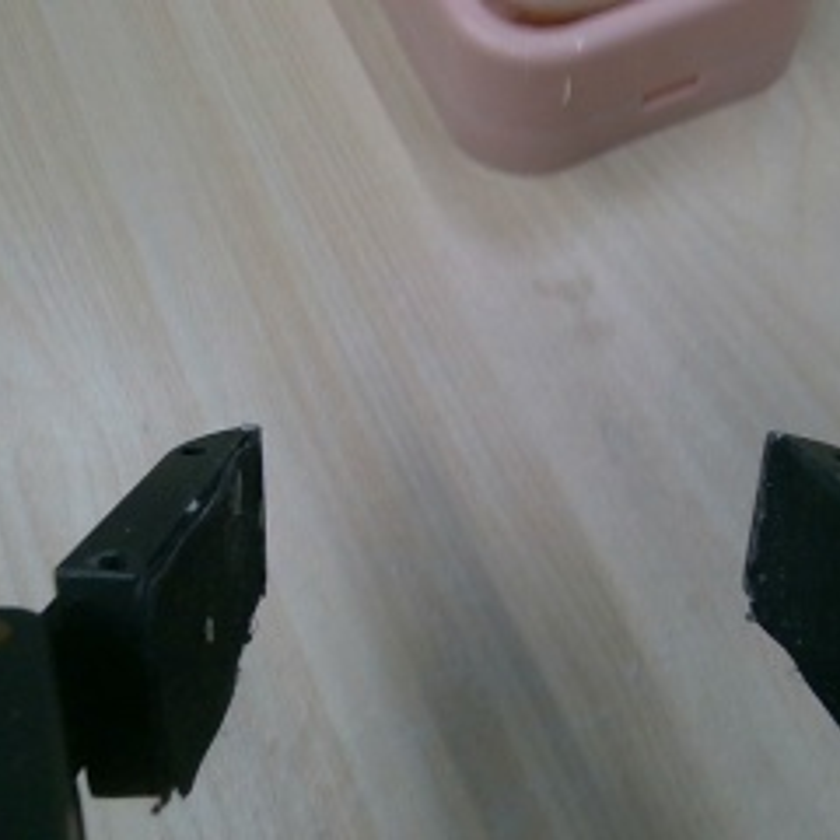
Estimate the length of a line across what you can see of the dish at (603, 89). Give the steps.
Actual span ≈ 7.8 cm
Edge pixels: (425, 87), (764, 87)
Span in the image = 764 − 425 = 339 px
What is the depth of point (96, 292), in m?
0.168
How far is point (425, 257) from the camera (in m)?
0.166
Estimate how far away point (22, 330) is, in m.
0.166
